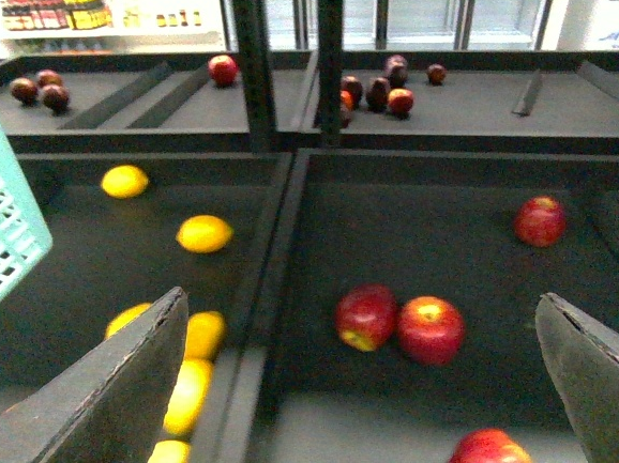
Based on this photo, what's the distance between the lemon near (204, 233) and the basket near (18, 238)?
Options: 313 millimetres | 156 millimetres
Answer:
313 millimetres
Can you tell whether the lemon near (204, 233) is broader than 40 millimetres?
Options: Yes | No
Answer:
Yes
